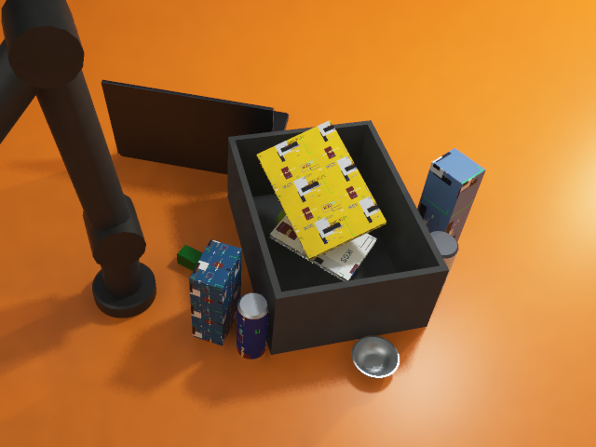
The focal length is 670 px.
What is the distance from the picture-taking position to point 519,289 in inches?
53.07

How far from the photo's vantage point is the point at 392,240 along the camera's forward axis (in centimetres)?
134.4

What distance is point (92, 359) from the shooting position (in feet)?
3.816

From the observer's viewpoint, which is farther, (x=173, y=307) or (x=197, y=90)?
(x=197, y=90)

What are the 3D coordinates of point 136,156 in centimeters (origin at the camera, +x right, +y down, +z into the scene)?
(-36.4, -15.0, 150.5)

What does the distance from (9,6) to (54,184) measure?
66.9 centimetres

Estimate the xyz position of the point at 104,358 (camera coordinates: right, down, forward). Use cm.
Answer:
(-33.8, 23.6, 116.8)

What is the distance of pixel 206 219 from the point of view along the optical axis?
1.405 m

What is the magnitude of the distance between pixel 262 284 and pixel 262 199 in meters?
0.313

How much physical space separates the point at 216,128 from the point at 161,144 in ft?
0.490

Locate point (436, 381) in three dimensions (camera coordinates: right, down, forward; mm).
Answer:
(242, 277, 1193)

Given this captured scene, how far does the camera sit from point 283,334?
3.807 feet

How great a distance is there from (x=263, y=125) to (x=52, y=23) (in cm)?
60.7

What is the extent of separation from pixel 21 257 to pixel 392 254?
0.731 m

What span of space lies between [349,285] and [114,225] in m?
0.394

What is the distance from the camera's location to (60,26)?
0.789m

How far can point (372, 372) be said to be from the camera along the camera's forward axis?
1190 millimetres

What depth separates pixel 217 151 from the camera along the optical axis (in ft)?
4.721

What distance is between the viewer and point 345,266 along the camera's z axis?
1.252 metres
